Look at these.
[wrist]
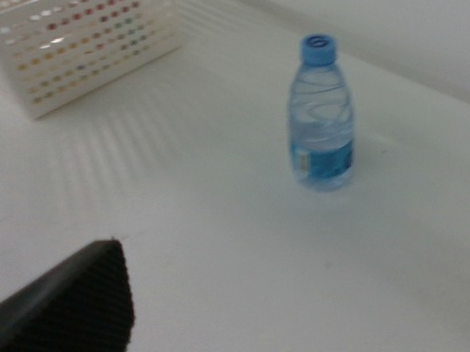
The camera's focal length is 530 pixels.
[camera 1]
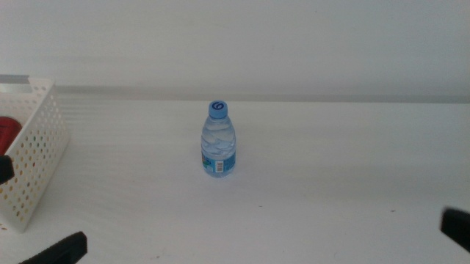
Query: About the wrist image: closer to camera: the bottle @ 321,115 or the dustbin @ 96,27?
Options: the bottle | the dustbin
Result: the bottle
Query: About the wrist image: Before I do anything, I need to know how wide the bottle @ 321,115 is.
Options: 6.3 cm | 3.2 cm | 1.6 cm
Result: 6.3 cm
